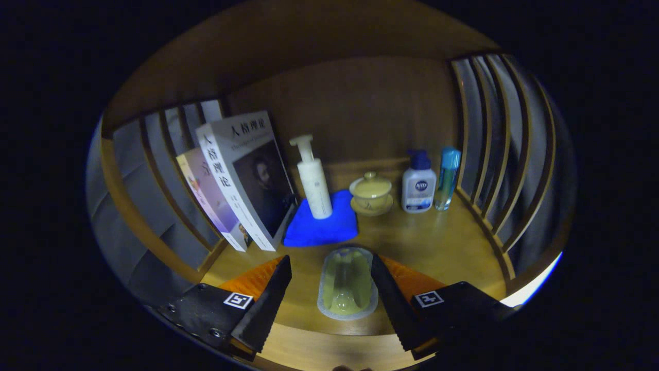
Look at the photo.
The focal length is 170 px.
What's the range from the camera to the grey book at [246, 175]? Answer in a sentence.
The camera is separated from the grey book at [246, 175] by 9.1 in.
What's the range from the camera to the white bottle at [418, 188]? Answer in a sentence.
The camera is separated from the white bottle at [418, 188] by 10.5 in.
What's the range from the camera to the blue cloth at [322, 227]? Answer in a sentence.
The camera is separated from the blue cloth at [322, 227] by 11.3 in.
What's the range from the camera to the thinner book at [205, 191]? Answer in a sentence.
The camera is separated from the thinner book at [205, 191] by 8.3 in.
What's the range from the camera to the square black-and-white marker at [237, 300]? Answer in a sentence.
The camera is separated from the square black-and-white marker at [237, 300] by 2.3 in.
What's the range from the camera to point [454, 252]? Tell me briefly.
The camera is separated from point [454, 252] by 7.9 in.
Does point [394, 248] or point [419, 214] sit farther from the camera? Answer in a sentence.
Of point [394, 248] and point [419, 214], the more remote from the camera is point [419, 214].
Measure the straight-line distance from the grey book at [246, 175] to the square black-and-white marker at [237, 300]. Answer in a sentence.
The grey book at [246, 175] and the square black-and-white marker at [237, 300] sit about 8.3 in from each other.
